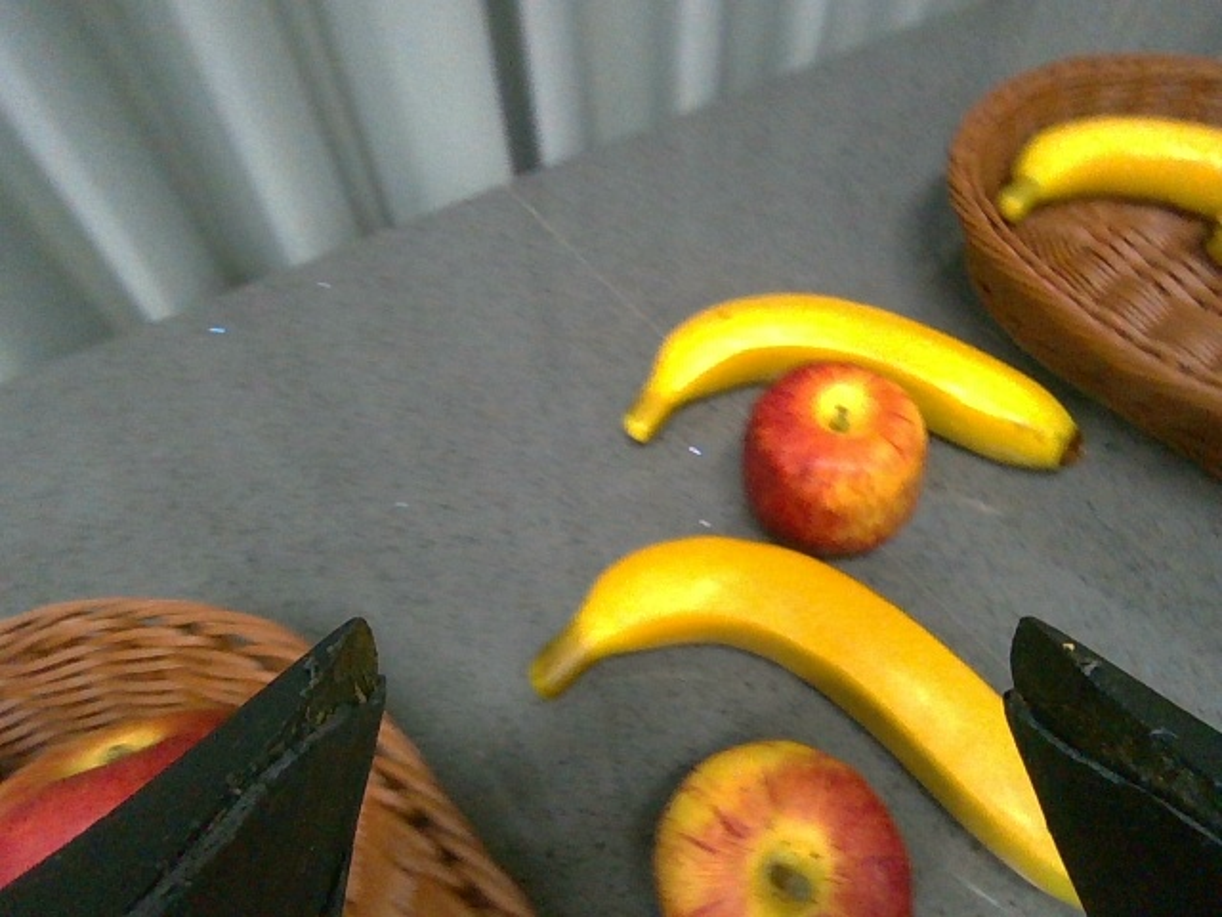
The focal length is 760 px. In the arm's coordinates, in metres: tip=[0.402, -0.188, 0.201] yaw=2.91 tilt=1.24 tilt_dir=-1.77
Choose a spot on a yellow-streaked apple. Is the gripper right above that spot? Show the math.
Yellow-streaked apple: pixel (774, 830)
Where the gripper would land: (675, 854)
Gap right in the image ≈ 0.027 m
Gap up in the image ≈ 0.005 m
Image right, in the arm's axes = (cos(yaw), sin(yaw)) = (cos(2.91), sin(2.91)) = (-0.973, 0.230)
Image up, in the arm's axes = (-sin(yaw), cos(yaw)) = (-0.230, -0.973)
Move = gap right × image right + gap up × image up = 0.027 × (-0.973, 0.230) + 0.005 × (-0.230, -0.973) = (-0.027, 0.001) m
New position = tip + move = (0.402, -0.188) + (-0.027, 0.001) = (0.375, -0.187) m
Length of the move = √((-0.027)² + 0.001²) = 0.027 m
Lined up (within 0.02 m)? 0.027 ≥ 0.02, so no
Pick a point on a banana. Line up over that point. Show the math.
Banana: pixel (753, 597)
Where the gripper would land: (675, 854)
Gap right in the image ≈ 0.032 m
Gap up in the image ≈ 0.087 m
Image right, in the arm's axes = (cos(yaw), sin(yaw)) = (cos(2.91), sin(2.91)) = (-0.973, 0.230)
Image up, in the arm's axes = (-sin(yaw), cos(yaw)) = (-0.230, -0.973)
Move = gap right × image right + gap up × image up = 0.032 × (-0.973, 0.230) + 0.087 × (-0.230, -0.973) = (-0.051, -0.077) m
New position = tip + move = (0.402, -0.188) + (-0.051, -0.077) = (0.351, -0.265) m
Length of the move = √((-0.051)² + (-0.077)²) = 0.092 m
Lined up already (within 0.02 m)? 0.092 ≥ 0.02, so no
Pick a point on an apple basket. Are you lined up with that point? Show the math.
Apple basket: pixel (90, 663)
Where the gripper would land: (675, 854)
Gap right in the image ≈ -0.178 m
Gap up in the image ≈ 0.054 m
Image right, in the arm's axes = (cos(yaw), sin(yaw)) = (cos(2.91), sin(2.91)) = (-0.973, 0.230)
Image up, in the arm's axes = (-sin(yaw), cos(yaw)) = (-0.230, -0.973)
Move = gap right × image right + gap up × image up = -0.178 × (-0.973, 0.230) + 0.054 × (-0.230, -0.973) = (0.161, -0.093) m
New position = tip + move = (0.402, -0.188) + (0.161, -0.093) = (0.563, -0.281) m
Length of the move = √(0.161² + (-0.093)²) = 0.186 m
Lined up (within 0.02 m)? 0.186 ≥ 0.02, so no
